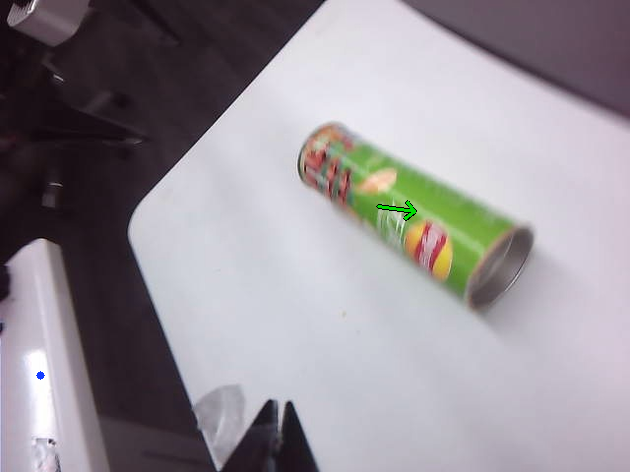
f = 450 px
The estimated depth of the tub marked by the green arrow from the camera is 331 mm.
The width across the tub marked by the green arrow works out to 62 mm.
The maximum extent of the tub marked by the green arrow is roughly 215 mm.
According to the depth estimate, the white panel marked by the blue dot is 474 mm from the camera.
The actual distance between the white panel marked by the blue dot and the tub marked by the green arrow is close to 426 mm.
